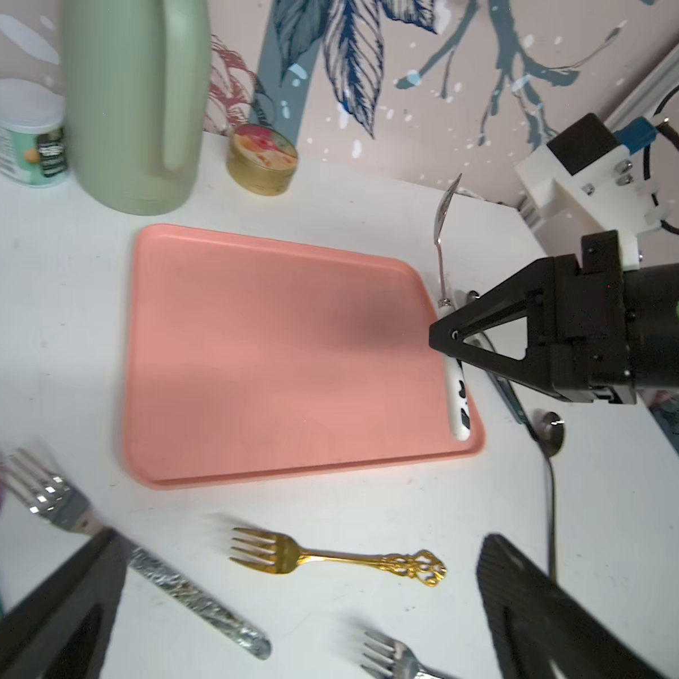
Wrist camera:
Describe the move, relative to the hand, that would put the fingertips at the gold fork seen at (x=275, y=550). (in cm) left: 2.3; down: 19.2; forward: 13.4
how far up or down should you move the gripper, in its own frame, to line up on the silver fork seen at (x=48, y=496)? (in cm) down: 13.0
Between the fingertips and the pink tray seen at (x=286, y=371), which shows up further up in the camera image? the pink tray seen at (x=286, y=371)
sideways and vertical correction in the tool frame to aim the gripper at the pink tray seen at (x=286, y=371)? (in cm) left: 1.9; down: 12.4
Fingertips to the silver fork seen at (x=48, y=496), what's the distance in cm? 25.6
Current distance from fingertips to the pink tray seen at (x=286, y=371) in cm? 29.9
